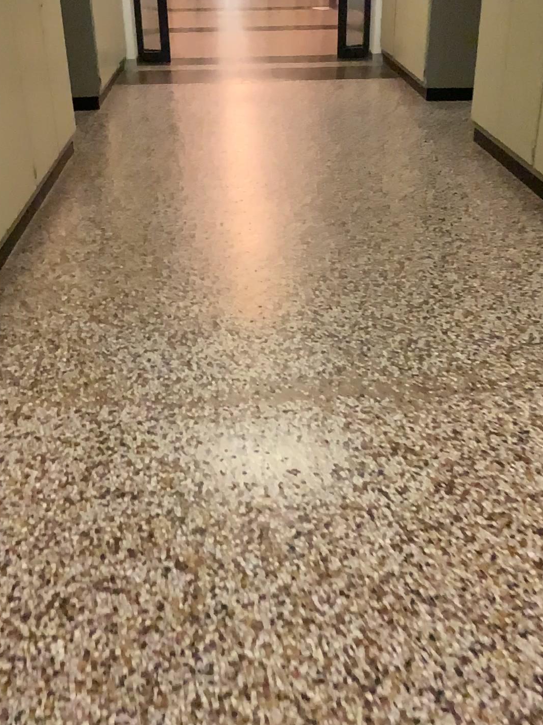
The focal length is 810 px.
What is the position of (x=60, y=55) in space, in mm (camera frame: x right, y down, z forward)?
(-1211, -1761, 4565)

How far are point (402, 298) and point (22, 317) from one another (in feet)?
4.87

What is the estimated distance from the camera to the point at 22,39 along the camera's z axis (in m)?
3.70

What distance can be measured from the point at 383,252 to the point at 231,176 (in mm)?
1359

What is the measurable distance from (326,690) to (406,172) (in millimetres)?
3544

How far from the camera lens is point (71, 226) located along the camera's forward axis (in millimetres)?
3994

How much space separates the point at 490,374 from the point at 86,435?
1.30 m

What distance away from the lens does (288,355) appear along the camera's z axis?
111 inches

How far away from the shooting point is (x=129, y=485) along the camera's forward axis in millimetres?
2201

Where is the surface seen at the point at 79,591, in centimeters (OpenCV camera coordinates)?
(-43, 52, 186)

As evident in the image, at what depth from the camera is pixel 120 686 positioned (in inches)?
64.6

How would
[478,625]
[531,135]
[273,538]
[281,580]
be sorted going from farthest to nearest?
[531,135]
[273,538]
[281,580]
[478,625]

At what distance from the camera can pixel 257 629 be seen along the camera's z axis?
1.77 metres

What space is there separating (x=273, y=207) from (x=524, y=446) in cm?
224

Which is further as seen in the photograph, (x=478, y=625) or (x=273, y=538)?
(x=273, y=538)

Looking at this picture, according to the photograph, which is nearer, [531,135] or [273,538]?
[273,538]

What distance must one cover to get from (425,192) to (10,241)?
2.18 metres

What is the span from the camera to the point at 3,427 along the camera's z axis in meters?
2.44

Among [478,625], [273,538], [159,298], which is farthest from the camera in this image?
[159,298]

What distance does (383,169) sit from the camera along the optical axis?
4.71 metres

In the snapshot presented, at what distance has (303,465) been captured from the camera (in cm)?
227

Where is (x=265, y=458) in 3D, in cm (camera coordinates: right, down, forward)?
(-2, 27, 231)

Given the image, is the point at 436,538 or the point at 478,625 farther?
the point at 436,538
